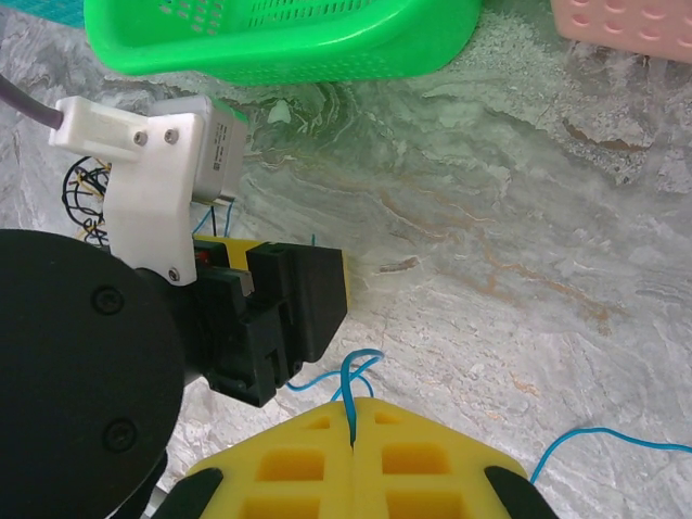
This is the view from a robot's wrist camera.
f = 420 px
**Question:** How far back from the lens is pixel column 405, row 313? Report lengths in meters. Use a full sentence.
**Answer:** Along the camera's viewing axis, pixel column 405, row 313 is 0.240 m out.

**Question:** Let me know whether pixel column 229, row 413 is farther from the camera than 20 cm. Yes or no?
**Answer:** yes

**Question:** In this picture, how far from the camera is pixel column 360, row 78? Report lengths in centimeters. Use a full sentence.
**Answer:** From the viewpoint of this photo, pixel column 360, row 78 is 26.8 cm away.

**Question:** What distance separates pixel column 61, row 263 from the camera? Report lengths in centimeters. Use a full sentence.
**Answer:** Measured from the camera, pixel column 61, row 263 is 8.4 cm away.

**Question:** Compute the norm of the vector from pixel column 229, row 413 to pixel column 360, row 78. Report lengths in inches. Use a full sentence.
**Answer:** The real-world distance between pixel column 229, row 413 and pixel column 360, row 78 is approximately 9.5 in.

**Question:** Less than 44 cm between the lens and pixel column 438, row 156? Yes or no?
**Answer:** yes

